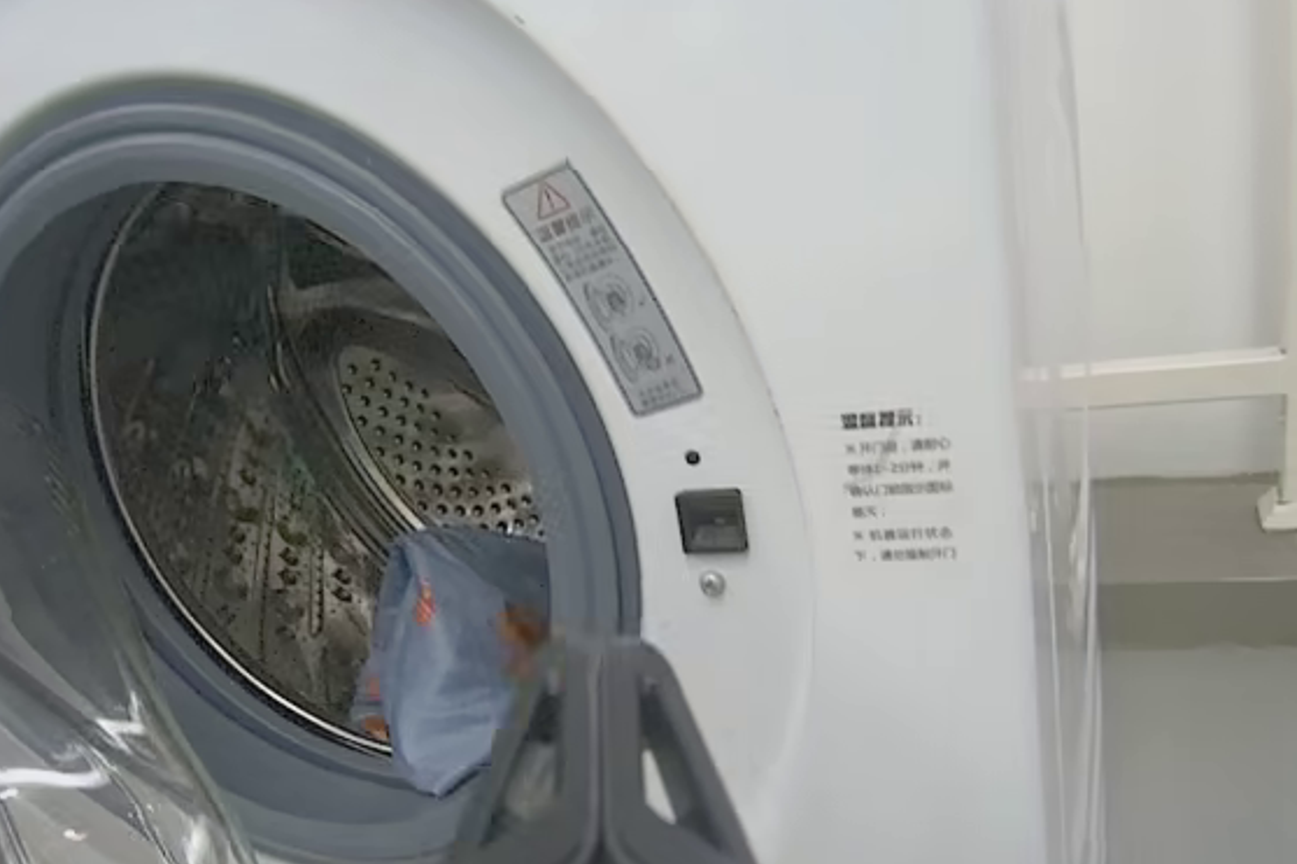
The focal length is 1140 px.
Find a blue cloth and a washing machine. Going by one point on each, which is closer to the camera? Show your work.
Blue cloth: pixel (457, 629), depth ~ 52.4 cm
Washing machine: pixel (313, 36), depth ~ 34.8 cm
Depths: 34.8 < 52.4
Closer: washing machine
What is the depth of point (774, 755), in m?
0.38
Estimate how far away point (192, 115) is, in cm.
37.4
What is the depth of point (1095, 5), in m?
0.90
